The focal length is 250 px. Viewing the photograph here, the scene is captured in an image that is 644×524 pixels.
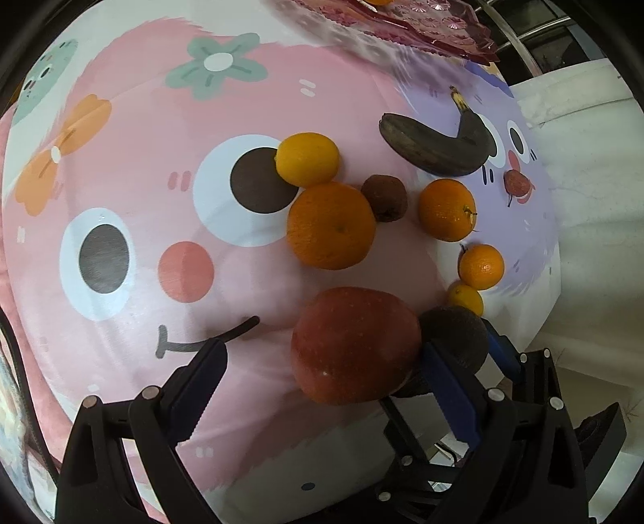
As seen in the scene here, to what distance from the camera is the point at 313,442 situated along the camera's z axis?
156 mm

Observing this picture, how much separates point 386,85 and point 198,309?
217 mm

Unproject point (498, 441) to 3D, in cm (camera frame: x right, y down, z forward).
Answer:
(5.0, 4.7, 4.4)

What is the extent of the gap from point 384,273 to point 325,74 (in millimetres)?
154

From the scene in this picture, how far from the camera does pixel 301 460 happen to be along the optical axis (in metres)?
0.154

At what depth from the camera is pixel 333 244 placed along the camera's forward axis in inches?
4.56

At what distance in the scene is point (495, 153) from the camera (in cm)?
20.5

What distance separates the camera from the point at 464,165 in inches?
6.05

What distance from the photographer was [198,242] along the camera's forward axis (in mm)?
125

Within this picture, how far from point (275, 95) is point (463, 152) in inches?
5.63

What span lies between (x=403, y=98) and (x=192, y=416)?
9.78 inches

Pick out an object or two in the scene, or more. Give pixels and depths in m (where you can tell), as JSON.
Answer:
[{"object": "small brown fruit", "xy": [384, 198], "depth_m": 0.132}, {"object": "pink glass dish", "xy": [435, 32]}, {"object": "blackened banana", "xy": [436, 146], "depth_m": 0.144}, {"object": "avocado", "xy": [455, 336], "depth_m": 0.129}, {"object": "apple", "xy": [354, 344], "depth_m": 0.095}, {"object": "cartoon-printed cloth", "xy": [133, 169], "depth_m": 0.108}]

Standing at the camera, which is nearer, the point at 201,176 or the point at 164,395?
the point at 164,395

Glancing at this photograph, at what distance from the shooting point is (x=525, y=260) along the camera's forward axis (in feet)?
0.763

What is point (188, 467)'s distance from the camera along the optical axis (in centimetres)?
12.6

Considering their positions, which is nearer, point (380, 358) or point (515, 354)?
point (380, 358)

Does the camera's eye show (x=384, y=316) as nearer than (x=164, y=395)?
No

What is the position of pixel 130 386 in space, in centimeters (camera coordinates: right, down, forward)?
(-12.4, 7.4, 11.3)
